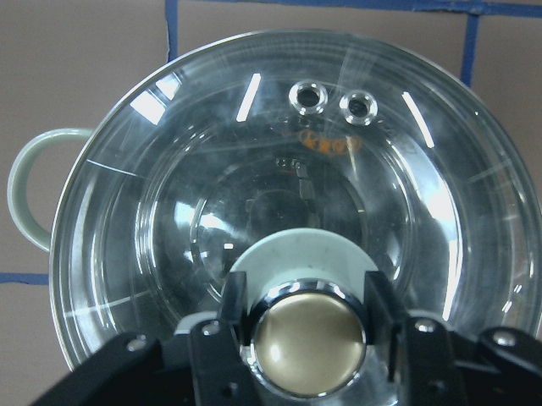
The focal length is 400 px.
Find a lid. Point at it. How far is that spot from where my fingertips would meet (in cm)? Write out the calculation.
Where the fingertips would meet: pixel (306, 297), depth ≈ 15.9 cm
Lid: pixel (257, 171), depth ≈ 19.9 cm
Forward = object depth − fingertip depth = 19.9 − 15.9 = 4.0 cm
Right of the fingertips ≈ -2.2 cm
Down from the fingertips ≈ -5.4 cm
Straight-line distance = √(forward² + right² + down²) = √(4.0² + (-2.2)² + (-5.4)²) = 7.1 cm
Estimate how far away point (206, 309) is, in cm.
21.0
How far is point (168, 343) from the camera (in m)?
0.112
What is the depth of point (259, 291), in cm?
14.6
